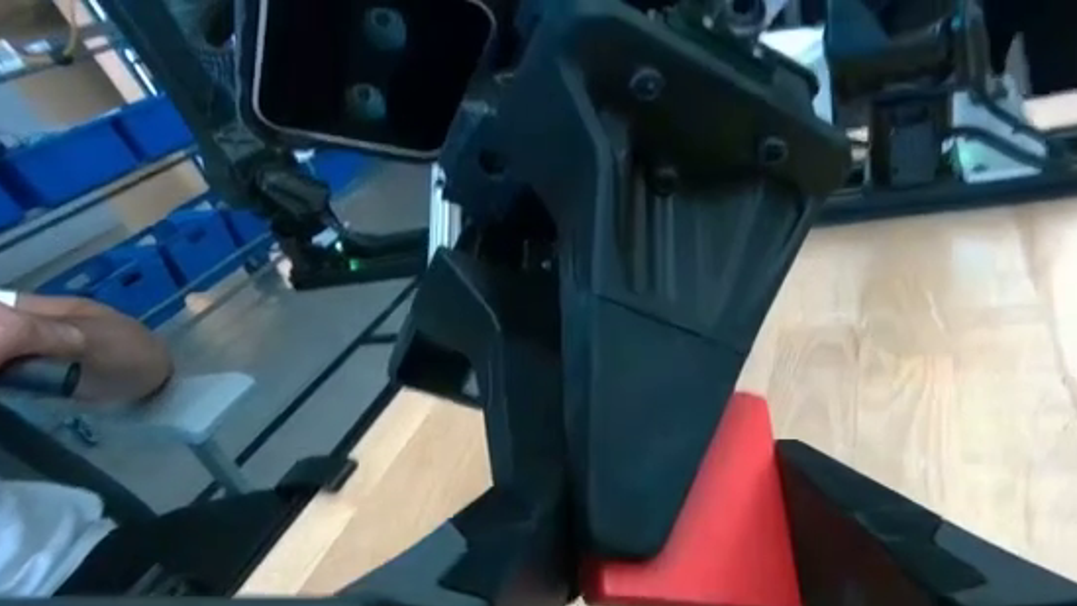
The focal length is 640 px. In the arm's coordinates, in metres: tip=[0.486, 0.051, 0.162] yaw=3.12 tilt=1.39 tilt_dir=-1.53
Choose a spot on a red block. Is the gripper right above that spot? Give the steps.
Red block: at (720, 575)
Going straight down, the gripper lands at: (673, 463)
Error right in the image ≈ 0.004 m
Error up in the image ≈ -0.023 m
Image right, in the arm's axes = (cos(yaw), sin(yaw)) = (cos(3.12), sin(3.12)) = (-1.000, 0.022)
Image up, in the arm's axes = (-sin(yaw), cos(yaw)) = (-0.022, -1.000)
Move = error right × image right + error up × image up = 0.004 × (-1.000, 0.022) + (-0.023) × (-0.022, -1.000) = (-0.003, 0.023) m
Goal = tip + move = (0.486, 0.051) + (-0.003, 0.023) = (0.483, 0.074) m
Length of the move = √((-0.003)² + 0.023²) = 0.023 m
Lined up (within 0.02 m)? 0.023 ≥ 0.02, so no
